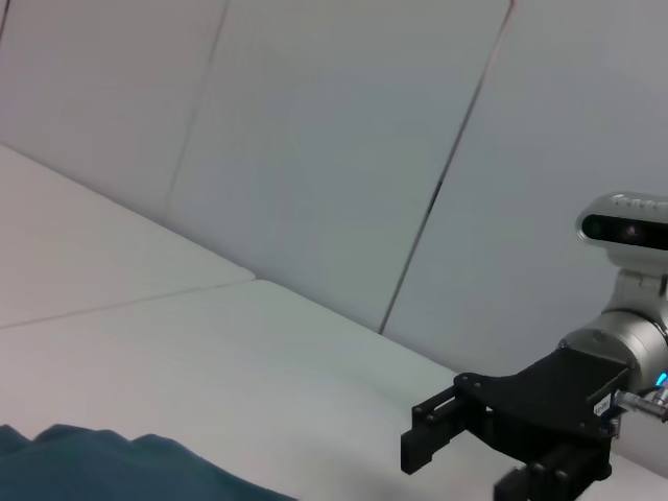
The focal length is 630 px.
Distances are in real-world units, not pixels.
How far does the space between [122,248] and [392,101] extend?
389mm

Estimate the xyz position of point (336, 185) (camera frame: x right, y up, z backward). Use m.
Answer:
(0.013, 0.095, -0.857)

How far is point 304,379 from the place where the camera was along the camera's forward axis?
0.615 meters

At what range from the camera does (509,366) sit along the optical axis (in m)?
0.788

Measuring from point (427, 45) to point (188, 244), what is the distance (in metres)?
0.422

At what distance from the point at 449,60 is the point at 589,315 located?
0.351 meters

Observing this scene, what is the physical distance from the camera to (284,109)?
878mm

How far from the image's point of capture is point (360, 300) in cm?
85.3

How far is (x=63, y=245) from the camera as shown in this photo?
2.364ft

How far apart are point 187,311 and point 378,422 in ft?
0.763

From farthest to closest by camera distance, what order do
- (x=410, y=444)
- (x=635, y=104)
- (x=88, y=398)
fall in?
(x=635, y=104)
(x=88, y=398)
(x=410, y=444)

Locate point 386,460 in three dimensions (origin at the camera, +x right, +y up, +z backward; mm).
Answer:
(49, -168, -523)

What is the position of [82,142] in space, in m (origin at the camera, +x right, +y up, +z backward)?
(-0.383, 0.178, -1.008)

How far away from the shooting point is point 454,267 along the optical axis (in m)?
0.806

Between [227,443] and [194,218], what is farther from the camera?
[194,218]

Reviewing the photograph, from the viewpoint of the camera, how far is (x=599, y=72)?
2.391 ft

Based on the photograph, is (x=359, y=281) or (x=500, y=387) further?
(x=359, y=281)

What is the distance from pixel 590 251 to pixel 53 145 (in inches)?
31.99

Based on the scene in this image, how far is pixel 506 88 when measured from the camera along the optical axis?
2.517 feet

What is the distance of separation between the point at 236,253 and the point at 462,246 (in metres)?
0.325

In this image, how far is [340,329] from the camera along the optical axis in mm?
801

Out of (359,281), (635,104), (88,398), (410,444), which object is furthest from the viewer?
(359,281)

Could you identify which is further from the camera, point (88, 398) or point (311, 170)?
point (311, 170)
